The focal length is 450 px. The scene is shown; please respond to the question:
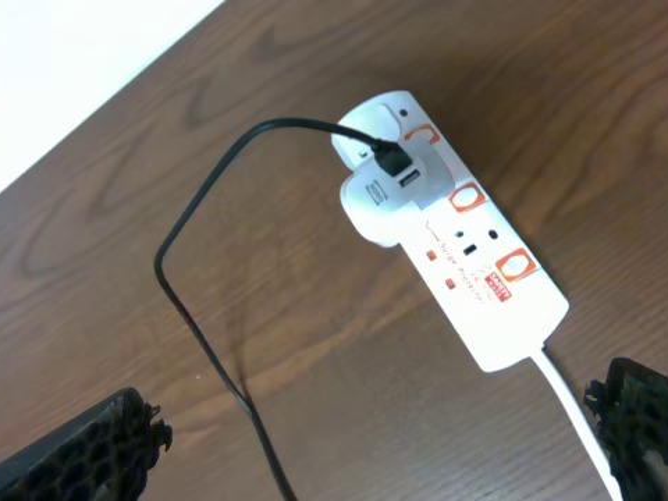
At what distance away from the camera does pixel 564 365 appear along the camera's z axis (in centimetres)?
26.8

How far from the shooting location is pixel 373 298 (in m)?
0.324

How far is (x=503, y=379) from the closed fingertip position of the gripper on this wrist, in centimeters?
21.7

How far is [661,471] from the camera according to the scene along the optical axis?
7.0 centimetres

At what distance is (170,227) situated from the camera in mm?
410

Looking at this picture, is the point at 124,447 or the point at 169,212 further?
the point at 169,212

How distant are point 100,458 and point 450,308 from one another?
0.231 metres

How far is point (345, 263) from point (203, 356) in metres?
0.141

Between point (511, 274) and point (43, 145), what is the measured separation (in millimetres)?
486

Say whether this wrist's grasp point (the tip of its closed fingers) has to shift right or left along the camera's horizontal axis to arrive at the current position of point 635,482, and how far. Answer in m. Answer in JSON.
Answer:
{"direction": "right", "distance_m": 0.049}

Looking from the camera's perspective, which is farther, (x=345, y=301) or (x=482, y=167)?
(x=345, y=301)

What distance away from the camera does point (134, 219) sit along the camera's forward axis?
0.428 meters

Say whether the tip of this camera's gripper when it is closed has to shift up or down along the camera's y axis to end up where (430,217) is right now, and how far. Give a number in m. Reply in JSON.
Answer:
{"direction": "up", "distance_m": 0.055}

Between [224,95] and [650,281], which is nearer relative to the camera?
[650,281]

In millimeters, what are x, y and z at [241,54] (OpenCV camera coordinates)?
(-84, -179, 415)

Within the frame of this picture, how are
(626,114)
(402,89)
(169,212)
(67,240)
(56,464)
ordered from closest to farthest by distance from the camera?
(56,464), (626,114), (402,89), (169,212), (67,240)

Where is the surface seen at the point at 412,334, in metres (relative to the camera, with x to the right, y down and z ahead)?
(0.054, 0.058, 0.308)

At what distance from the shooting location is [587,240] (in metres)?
0.275

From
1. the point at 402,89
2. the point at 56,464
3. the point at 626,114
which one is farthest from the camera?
the point at 402,89

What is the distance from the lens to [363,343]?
321 mm

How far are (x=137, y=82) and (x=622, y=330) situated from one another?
0.474 metres

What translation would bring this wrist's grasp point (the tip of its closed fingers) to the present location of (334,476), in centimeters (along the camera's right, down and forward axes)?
(-0.4, 12.2, 21.7)

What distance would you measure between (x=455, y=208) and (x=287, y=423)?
19.6 centimetres

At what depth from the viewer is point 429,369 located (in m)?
0.300

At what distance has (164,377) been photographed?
1.254ft

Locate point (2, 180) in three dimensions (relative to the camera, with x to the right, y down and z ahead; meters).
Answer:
(-0.358, -0.076, 0.504)

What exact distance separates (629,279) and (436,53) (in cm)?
21.1
